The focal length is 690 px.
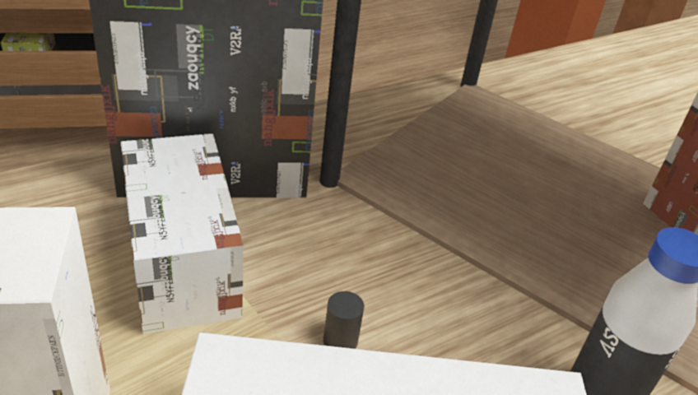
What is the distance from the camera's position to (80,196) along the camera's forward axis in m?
0.57

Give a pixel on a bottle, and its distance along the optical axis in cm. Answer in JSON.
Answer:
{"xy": [643, 320], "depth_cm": 38.1}

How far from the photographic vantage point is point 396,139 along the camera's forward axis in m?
0.68

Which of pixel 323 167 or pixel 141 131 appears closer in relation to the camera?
pixel 141 131

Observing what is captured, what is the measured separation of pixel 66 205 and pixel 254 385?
0.28 metres

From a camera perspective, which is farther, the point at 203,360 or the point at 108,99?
the point at 108,99

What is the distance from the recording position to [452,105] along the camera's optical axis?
0.74 meters

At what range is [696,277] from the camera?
0.36 metres

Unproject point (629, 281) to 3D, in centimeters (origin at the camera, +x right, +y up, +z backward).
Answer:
(15.8, -4.7, -39.0)

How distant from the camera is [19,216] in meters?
0.33

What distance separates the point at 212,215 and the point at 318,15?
0.16m

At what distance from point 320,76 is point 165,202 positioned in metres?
1.90

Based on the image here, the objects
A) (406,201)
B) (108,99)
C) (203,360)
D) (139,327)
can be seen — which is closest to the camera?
(203,360)

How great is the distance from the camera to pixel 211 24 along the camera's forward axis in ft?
1.61

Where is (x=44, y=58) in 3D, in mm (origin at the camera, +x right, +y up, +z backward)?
(-735, 336, -1671)

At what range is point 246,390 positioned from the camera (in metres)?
0.37

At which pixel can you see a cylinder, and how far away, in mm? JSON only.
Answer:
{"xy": [343, 320], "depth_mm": 455}

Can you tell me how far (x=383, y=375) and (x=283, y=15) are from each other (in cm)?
26.0

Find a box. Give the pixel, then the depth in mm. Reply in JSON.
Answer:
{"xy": [182, 233], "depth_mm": 449}

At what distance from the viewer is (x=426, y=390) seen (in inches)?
15.19
